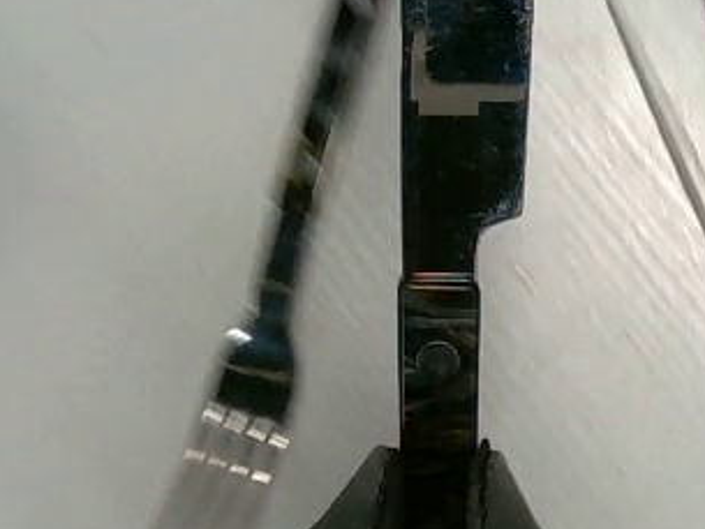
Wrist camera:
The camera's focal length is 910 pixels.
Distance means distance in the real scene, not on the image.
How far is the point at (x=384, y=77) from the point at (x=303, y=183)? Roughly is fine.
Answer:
Approximately 38 millimetres.
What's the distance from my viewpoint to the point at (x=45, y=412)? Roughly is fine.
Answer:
Depth: 284 millimetres.
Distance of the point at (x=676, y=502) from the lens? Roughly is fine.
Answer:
I'd say 243 millimetres.
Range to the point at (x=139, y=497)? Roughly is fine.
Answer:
Depth: 276 millimetres.
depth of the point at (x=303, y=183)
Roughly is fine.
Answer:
Somewhere near 270 millimetres.
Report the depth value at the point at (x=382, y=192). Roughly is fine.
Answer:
Approximately 265 millimetres.
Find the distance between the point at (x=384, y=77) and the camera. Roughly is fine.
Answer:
It's roughly 266 millimetres from the lens.
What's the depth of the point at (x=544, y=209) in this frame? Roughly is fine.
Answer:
It's 255 millimetres away.
